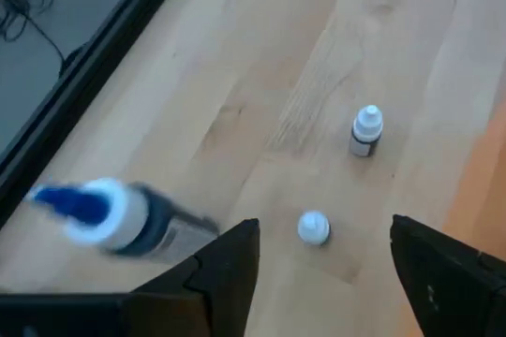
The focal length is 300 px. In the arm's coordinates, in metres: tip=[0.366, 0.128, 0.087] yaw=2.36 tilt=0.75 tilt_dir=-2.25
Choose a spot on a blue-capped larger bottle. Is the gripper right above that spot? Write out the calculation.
Blue-capped larger bottle: pixel (114, 214)
Going straight down, the gripper lands at: (325, 256)
Offset right in the image ≈ -0.081 m
Offset up in the image ≈ 0.006 m
Image right, in the arm's axes = (cos(yaw), sin(yaw)) = (cos(2.36), sin(2.36)) = (-0.710, 0.704)
Image up, in the arm's axes = (-sin(yaw), cos(yaw)) = (-0.704, -0.710)
Move = offset right × image right + offset up × image up = -0.081 × (-0.710, 0.704) + 0.006 × (-0.704, -0.710) = (0.053, -0.061) m
Goal = tip + move = (0.366, 0.128) + (0.053, -0.061) = (0.419, 0.067) m
Distance to move = √(0.053² + (-0.061)²) = 0.081 m
Lined up (within 0.02 m)? 0.081 ≥ 0.02, so no
